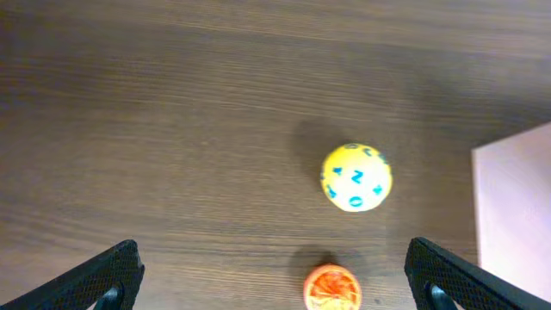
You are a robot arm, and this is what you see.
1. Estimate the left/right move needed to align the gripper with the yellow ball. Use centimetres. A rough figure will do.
Right: 7 cm.
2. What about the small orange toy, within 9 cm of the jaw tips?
No.
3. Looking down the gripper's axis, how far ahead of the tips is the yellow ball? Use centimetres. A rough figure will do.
Roughly 14 cm.
